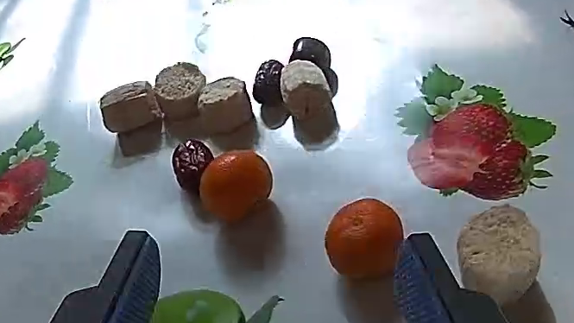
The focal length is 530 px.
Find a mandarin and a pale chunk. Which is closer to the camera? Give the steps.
Mandarin: at (236, 186), depth ≈ 22.8 cm
Pale chunk: at (500, 251), depth ≈ 16.5 cm
Comparison: 16.5 < 22.8
Closer: pale chunk
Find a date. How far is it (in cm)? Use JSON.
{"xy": [191, 163], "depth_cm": 25.4}
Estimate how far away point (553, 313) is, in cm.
16.7
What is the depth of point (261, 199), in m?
0.234
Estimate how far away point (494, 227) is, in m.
0.172
